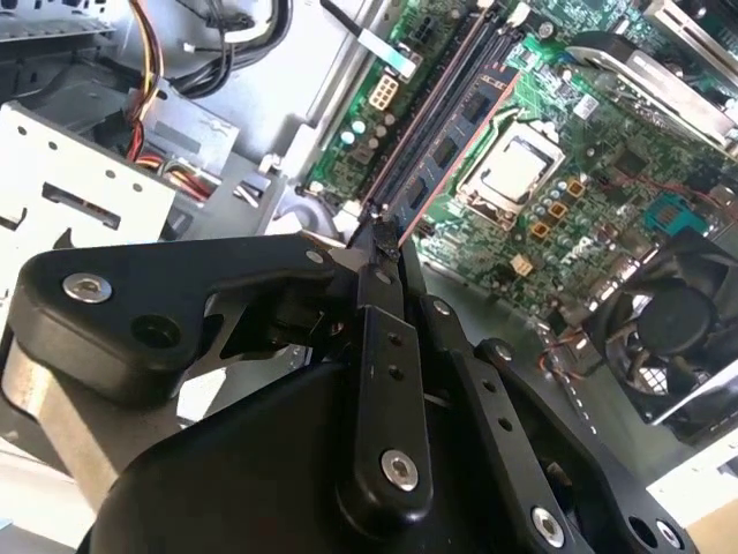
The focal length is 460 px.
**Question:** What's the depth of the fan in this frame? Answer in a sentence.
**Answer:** It's 25.9 cm away.

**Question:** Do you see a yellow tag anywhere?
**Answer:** no

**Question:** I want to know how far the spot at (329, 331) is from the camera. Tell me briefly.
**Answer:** Around 11.3 cm.

